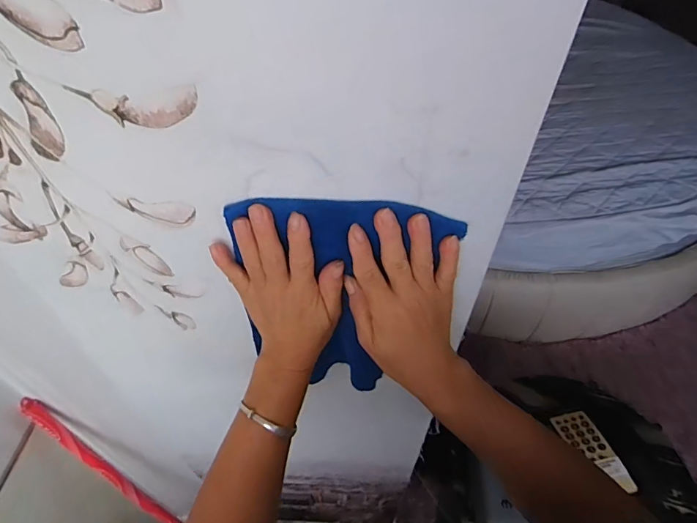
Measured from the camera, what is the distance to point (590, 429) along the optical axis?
933mm

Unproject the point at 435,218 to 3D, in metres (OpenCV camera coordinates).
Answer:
(0.066, -0.033, 0.349)

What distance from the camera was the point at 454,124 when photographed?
0.294 m

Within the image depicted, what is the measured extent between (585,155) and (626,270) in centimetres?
41.9

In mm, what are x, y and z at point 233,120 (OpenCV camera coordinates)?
(-75, -91, 295)

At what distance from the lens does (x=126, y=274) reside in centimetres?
42.9

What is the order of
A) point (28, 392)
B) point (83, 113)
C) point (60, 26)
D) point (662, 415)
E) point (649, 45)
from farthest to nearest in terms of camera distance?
point (649, 45) → point (662, 415) → point (28, 392) → point (83, 113) → point (60, 26)

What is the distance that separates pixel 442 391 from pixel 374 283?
4.48 inches

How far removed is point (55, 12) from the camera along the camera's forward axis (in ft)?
0.818

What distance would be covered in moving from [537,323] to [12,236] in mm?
1513

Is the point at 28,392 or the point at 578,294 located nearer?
the point at 28,392

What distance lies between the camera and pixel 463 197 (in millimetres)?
337

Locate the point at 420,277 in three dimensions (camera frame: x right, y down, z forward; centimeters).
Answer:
(5.9, 1.4, 37.4)

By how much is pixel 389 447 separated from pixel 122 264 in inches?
25.84

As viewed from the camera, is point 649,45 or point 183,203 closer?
point 183,203

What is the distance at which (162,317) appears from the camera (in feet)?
1.598

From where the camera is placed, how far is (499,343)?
1670 mm

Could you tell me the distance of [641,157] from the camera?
1.554 metres

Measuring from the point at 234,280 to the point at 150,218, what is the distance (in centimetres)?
8.6

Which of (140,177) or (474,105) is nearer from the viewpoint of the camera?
(474,105)

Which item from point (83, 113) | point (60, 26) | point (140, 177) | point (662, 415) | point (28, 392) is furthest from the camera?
point (662, 415)

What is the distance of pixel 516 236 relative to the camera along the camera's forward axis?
140.3cm

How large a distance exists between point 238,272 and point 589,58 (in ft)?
7.670
